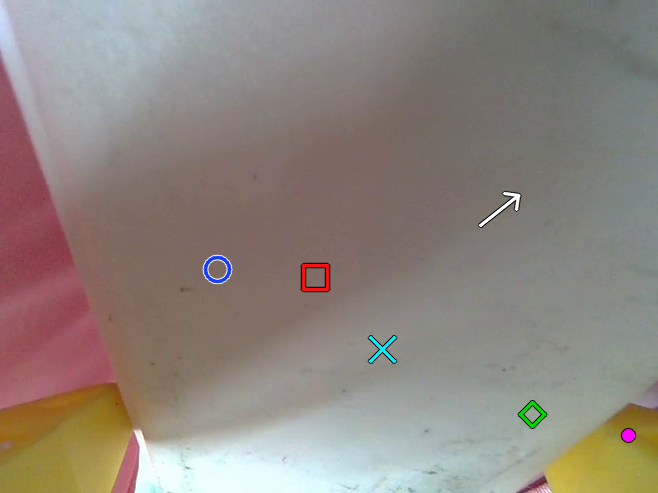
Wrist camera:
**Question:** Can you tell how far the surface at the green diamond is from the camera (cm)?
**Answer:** roughly 8.9 cm

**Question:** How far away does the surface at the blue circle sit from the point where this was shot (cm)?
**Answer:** roughly 6.9 cm

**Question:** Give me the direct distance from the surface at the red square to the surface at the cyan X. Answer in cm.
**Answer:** roughly 2.1 cm

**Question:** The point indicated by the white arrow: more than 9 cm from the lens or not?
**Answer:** no

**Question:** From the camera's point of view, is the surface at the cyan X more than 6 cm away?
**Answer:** yes

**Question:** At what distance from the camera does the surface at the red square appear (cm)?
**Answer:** roughly 7.1 cm

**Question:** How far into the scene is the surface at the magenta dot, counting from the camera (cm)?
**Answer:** roughly 6.7 cm

